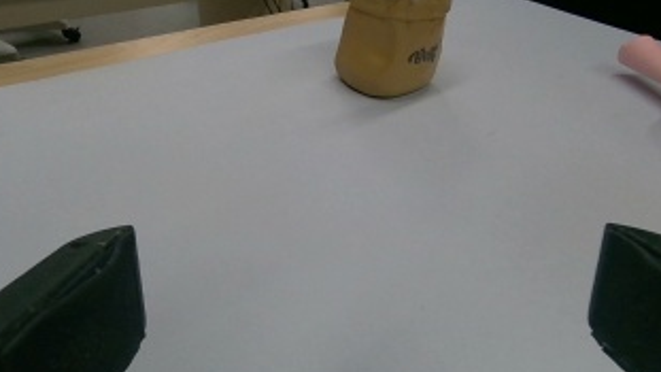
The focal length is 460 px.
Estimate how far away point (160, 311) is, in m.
0.192
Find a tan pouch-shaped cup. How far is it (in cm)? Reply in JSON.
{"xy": [394, 28], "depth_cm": 32.5}
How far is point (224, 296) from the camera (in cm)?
20.1
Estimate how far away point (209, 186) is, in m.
0.261
